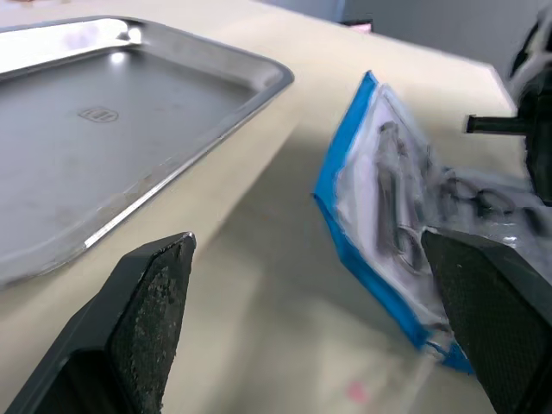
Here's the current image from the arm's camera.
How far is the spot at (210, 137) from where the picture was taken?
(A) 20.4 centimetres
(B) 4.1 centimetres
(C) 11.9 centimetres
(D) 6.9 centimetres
A

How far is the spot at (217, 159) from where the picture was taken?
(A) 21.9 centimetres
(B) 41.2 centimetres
A

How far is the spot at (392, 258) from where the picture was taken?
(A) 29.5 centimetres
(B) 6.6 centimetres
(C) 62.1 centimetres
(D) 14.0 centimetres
D

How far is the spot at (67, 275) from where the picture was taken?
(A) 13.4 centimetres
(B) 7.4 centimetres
A

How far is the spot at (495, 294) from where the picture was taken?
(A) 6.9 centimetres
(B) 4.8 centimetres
A

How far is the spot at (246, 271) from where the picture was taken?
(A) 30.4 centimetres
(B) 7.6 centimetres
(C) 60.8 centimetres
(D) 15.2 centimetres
D

